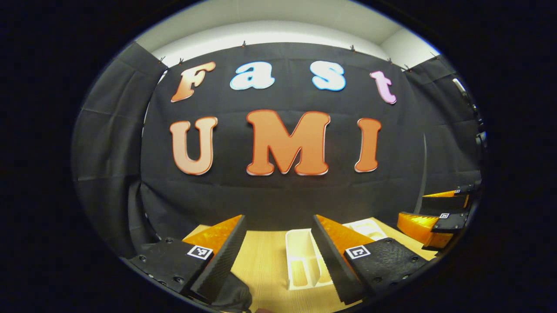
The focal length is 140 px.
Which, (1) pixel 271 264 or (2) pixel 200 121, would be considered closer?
(1) pixel 271 264

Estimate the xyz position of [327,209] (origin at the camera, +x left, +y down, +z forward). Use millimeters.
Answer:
(-261, 301, 656)

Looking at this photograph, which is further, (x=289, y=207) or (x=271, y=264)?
(x=289, y=207)

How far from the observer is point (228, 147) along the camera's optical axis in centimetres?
60.4

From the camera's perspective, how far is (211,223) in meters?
0.68

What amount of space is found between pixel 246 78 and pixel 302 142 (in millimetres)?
465

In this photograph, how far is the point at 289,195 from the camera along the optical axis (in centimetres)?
63.7

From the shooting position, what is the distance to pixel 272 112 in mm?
577

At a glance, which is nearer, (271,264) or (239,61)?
(271,264)

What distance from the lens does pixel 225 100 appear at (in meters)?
0.59

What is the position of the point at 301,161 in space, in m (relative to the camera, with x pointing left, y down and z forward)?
(-0.107, 0.013, 0.606)

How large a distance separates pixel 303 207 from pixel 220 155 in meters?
0.49

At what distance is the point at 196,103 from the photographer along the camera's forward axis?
602 mm

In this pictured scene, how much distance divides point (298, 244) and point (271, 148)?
1.522 feet

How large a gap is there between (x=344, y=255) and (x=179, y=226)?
1048mm

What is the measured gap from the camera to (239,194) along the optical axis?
637 mm

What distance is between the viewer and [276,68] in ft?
1.83

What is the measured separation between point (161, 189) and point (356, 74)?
1434 mm

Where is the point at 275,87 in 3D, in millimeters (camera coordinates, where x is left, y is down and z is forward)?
(11, -386, 575)

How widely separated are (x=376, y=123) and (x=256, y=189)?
28.81 inches

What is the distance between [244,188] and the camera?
63.0 centimetres
